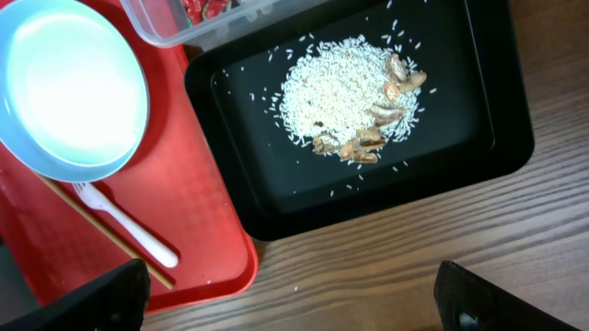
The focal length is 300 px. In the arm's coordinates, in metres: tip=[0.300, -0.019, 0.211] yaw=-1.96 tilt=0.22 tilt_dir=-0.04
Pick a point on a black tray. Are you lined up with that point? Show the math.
Black tray: at (469, 145)
Going straight down, the gripper lands at: (308, 152)
Gap right in the picture ≈ 0.156 m
Gap up in the picture ≈ 0.011 m
Picture right, in the arm's axes = (cos(yaw), sin(yaw)) = (cos(-1.96), sin(-1.96)) = (-0.379, -0.925)
Picture up, in the arm's axes = (-sin(yaw), cos(yaw)) = (0.925, -0.379)
Move = gap right * picture right + gap up * picture up = 0.156 * (-0.379, -0.925) + 0.011 * (0.925, -0.379) = (-0.049, -0.148) m
Target = tip + move = (0.300, -0.019) + (-0.049, -0.148) = (0.251, -0.167) m
Length of the move = sqrt((-0.049)^2 + (-0.148)^2) = 0.156 m
Lined up (within 0.02 m)? 0.156 >= 0.02, so no
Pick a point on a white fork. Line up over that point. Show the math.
White fork: at (97, 201)
Going straight down, the gripper lands at: (308, 152)
Gap right in the picture ≈ -0.241 m
Gap up in the picture ≈ -0.063 m
Picture right, in the arm's axes = (cos(yaw), sin(yaw)) = (cos(-1.96), sin(-1.96)) = (-0.379, -0.925)
Picture up, in the arm's axes = (-sin(yaw), cos(yaw)) = (0.925, -0.379)
Move = gap right * picture right + gap up * picture up = -0.241 * (-0.379, -0.925) + (-0.063) * (0.925, -0.379) = (0.033, 0.247) m
Target = tip + move = (0.300, -0.019) + (0.033, 0.247) = (0.333, 0.228) m
Length of the move = sqrt(0.033^2 + 0.247^2) = 0.249 m
Lined up already (within 0.02 m)? 0.249 >= 0.02, so no
